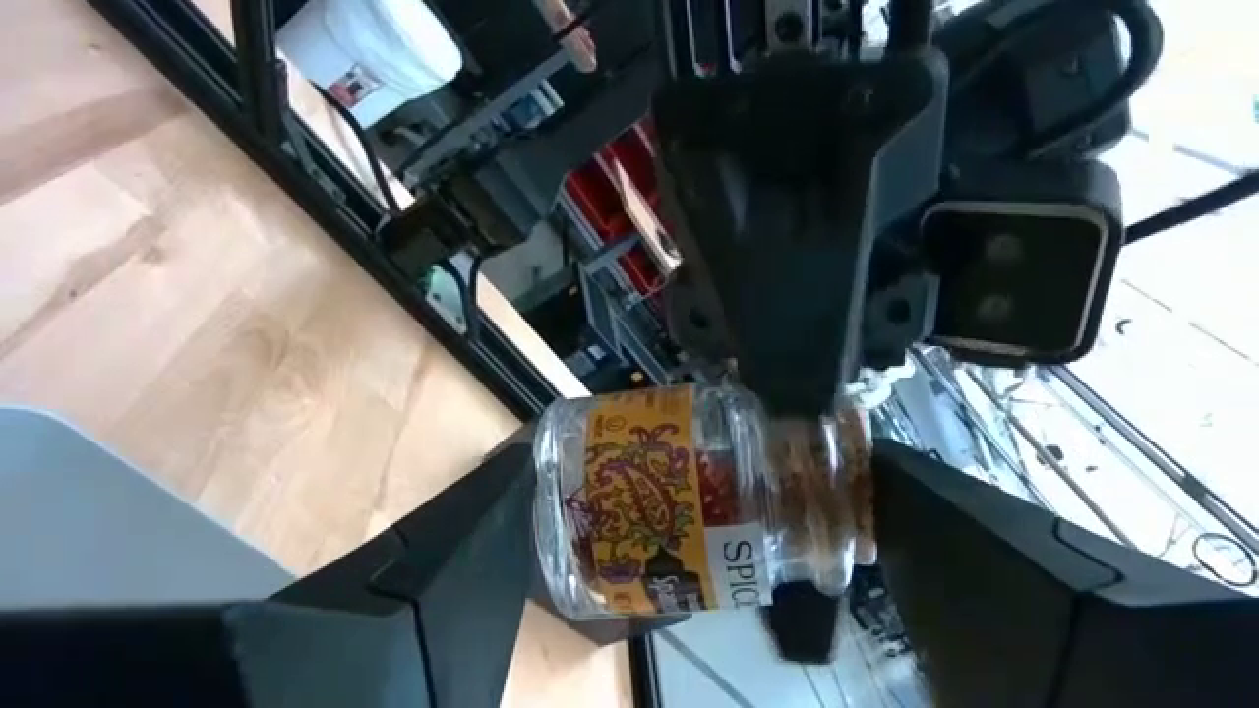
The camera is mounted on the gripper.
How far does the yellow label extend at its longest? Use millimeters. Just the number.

37

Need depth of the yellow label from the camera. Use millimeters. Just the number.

102

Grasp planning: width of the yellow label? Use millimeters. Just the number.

18

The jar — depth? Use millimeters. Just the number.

99

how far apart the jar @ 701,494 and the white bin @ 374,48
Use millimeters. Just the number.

2072

